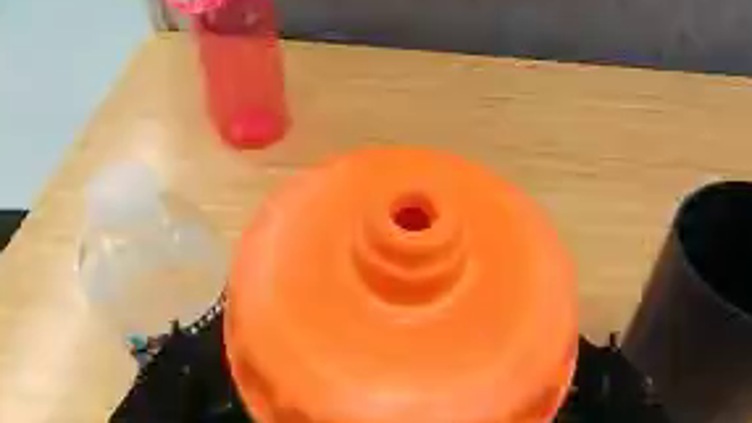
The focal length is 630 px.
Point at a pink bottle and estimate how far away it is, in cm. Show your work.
Location: (243, 69)
Edges: (198, 50), (277, 30)
Size in the image = √((277 − 198)² + (50 − 30)²) = 81 px
True size ≈ 6.2 cm
Distance = focal length × true size ÷ size in the image = 630 × 6.2 ÷ 81 = 48.2 cm
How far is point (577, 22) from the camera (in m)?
0.65
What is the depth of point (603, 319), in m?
0.44
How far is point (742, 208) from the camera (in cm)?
30.9
